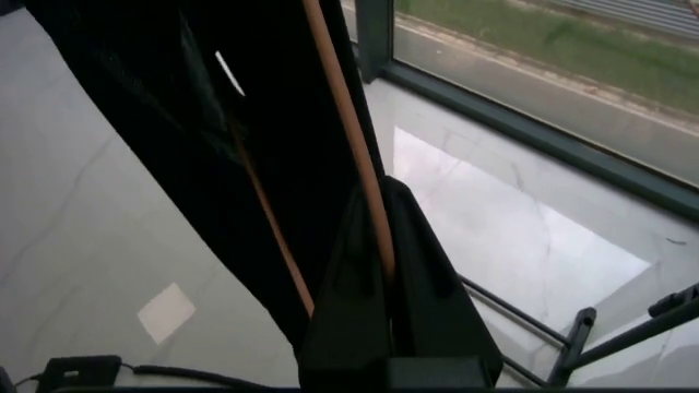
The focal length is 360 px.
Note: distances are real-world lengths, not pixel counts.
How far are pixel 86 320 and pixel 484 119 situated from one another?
1598 mm

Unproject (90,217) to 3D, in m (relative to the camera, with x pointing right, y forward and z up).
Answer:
(-1.017, 1.375, -0.084)

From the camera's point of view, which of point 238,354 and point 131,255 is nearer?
point 238,354

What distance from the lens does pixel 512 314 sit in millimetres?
1028

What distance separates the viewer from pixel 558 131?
129.8 centimetres

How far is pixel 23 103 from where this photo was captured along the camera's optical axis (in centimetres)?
184.4

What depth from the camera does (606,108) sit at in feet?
3.86

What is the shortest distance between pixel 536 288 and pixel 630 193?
0.49m

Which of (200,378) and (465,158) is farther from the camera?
(465,158)

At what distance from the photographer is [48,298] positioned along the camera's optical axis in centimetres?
120.4

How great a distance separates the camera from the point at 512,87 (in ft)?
4.50

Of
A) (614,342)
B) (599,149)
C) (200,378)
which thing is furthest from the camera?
(599,149)

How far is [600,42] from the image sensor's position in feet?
3.49

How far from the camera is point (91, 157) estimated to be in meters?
1.55

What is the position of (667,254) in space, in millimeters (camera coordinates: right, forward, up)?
(966, 1055, -177)

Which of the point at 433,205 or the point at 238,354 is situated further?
the point at 433,205

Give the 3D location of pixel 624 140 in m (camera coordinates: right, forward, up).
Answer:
(0.947, 1.200, 0.193)

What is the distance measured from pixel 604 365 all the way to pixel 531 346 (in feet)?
0.60

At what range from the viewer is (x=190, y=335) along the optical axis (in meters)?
1.09

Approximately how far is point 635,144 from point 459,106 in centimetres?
61.4

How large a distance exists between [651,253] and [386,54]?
1251mm

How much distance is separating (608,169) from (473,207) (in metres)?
0.47

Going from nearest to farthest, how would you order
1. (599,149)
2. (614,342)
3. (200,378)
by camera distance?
1. (614,342)
2. (200,378)
3. (599,149)
